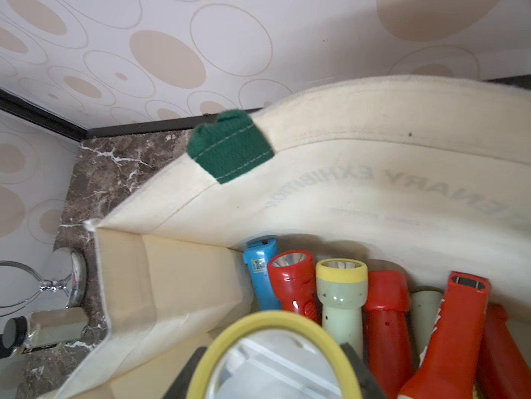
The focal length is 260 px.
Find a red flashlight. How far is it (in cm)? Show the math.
Location: (291, 268)
Endpoints: (273, 291), (315, 286)
Size in pixels = √((315 − 273)² + (291 − 286)²) = 42 px
Physical size ≈ 3.9 cm
Depth = focal length × physical size / size in pixels = 260 × 3.9 / 42 = 24.1 cm
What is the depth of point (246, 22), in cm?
28.5
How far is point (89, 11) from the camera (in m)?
0.306
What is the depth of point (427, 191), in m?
0.138
